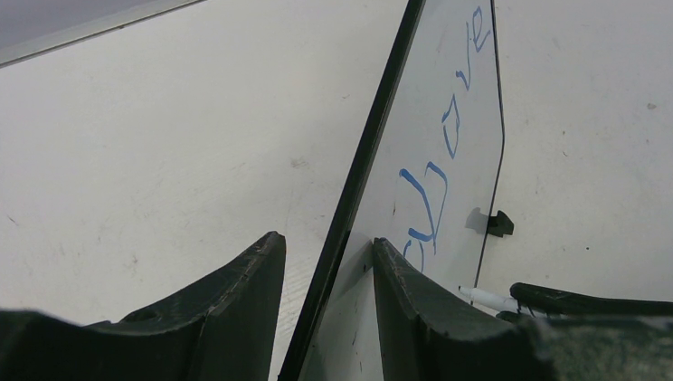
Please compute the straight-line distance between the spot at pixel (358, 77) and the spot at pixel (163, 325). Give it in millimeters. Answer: 452 millimeters.
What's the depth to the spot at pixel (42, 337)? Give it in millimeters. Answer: 35 millimeters.
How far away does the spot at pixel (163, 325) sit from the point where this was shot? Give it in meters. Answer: 0.065 meters.
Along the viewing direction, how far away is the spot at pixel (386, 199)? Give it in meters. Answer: 0.158 meters.
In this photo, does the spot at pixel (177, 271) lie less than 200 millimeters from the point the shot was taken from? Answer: No.
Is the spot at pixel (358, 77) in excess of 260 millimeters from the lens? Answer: Yes.
